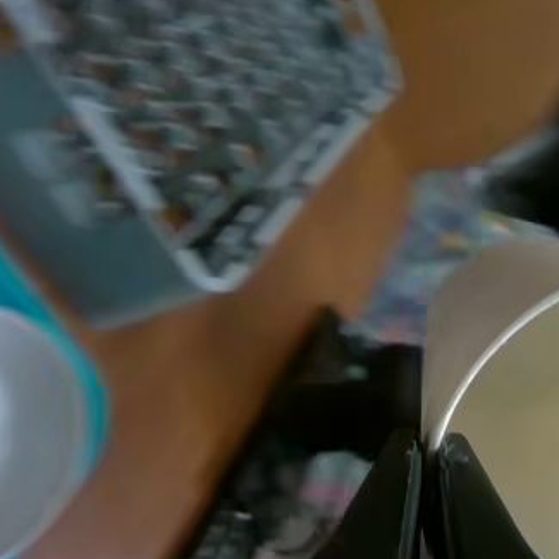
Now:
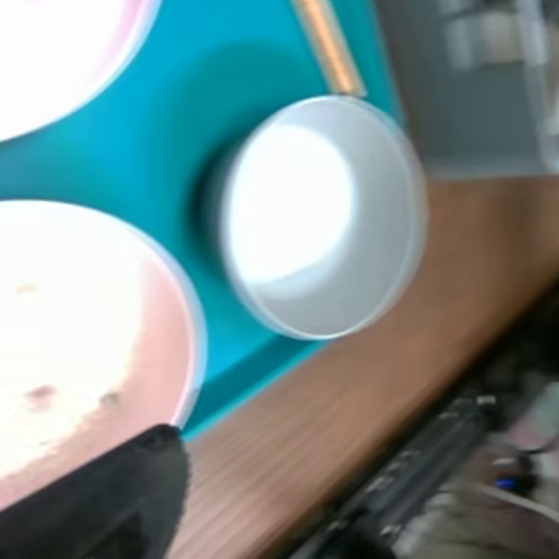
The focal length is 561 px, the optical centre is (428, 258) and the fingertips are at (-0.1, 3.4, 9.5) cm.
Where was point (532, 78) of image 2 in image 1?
[150, 220]
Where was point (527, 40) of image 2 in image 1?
[130, 187]
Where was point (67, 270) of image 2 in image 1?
out of view
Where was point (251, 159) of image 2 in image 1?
out of view
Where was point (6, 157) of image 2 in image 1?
out of view
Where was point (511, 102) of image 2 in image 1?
[143, 245]
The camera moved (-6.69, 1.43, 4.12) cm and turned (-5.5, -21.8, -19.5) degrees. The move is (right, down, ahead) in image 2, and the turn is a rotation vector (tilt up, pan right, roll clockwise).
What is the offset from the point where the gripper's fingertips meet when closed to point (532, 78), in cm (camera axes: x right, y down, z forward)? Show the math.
Same point in image 1: (150, 220)
Lens distortion: small
Corrected for the turn = (150, 220) rotated by (5.5, 21.8, 19.5) degrees = (411, 123)
Disparity in x = 411 − 532 = -121 px
Pixels from centre = 411 − 428 = -17 px
Depth = (focal length × move right − pixels from centre × move ahead) ÷ disparity = (561 × (-6.69) − (-17) × 4.12) ÷ (-121) = (-3753.09 − (-70.04)) ÷ (-121) = -3683.05 ÷ (-121) = 30.4 cm
Right of the camera = (x − centre x) × depth ÷ focal length = (532 − 428) × 30.4 ÷ 561 = 5.6 cm
Down from the camera = (y − centre y) × depth ÷ focal length = (78 − 258) × 30.4 ÷ 561 = -9.8 cm
Offset = (right, down, depth) − fingertips = (5.6, -9.8, 30.4) − (-0.1, 3.4, 9.5) = (5.7, -13.2, 20.9) cm
Between the fingers? no
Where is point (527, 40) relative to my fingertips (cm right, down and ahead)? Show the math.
Same point in image 1: (130, 187)
Lens distortion: small
Corrected for the turn = (130, 187) rotated by (5.5, 21.8, 19.5) degrees = (405, 88)
Disparity in x = 405 − 527 = -122 px
Pixels from centre = 405 − 428 = -23 px
Depth = (focal length × move right − pixels from centre × move ahead) ÷ disparity = (561 × (-6.69) − (-23) × 4.12) ÷ (-122) = (-3753.09 − (-94.76)) ÷ (-122) = -3658.33 ÷ (-122) = 30.0 cm
Right of the camera = (x − centre x) × depth ÷ focal length = (527 − 428) × 30.0 ÷ 561 = 5.3 cm
Down from the camera = (y − centre y) × depth ÷ focal length = (40 − 258) × 30.0 ÷ 561 = -11.7 cm
Offset = (right, down, depth) − fingertips = (5.3, -11.7, 30.0) − (-0.1, 3.4, 9.5) = (5.4, -15.1, 20.5) cm
Between the fingers? no
